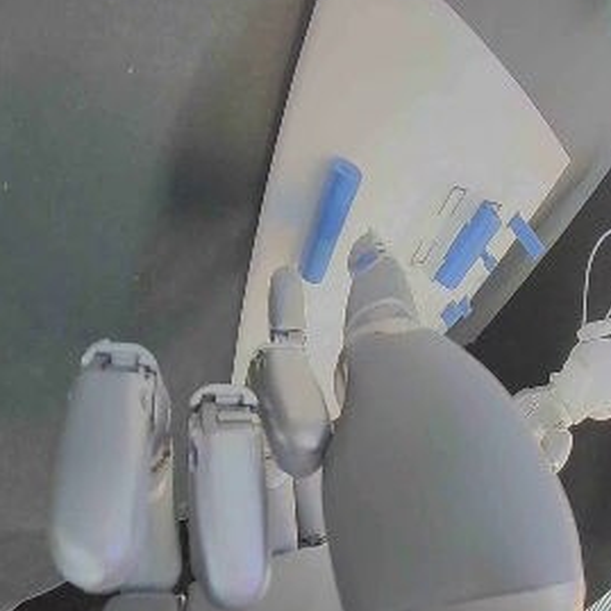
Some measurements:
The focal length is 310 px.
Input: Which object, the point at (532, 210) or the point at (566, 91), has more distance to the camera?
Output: the point at (532, 210)
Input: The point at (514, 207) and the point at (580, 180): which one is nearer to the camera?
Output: the point at (514, 207)
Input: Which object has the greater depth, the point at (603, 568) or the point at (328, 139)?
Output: the point at (603, 568)
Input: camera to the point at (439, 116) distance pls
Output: approx. 14.3 centimeters
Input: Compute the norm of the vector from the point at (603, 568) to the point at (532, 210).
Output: approx. 106.4 centimeters
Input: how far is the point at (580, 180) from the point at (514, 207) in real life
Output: approx. 28.1 centimeters
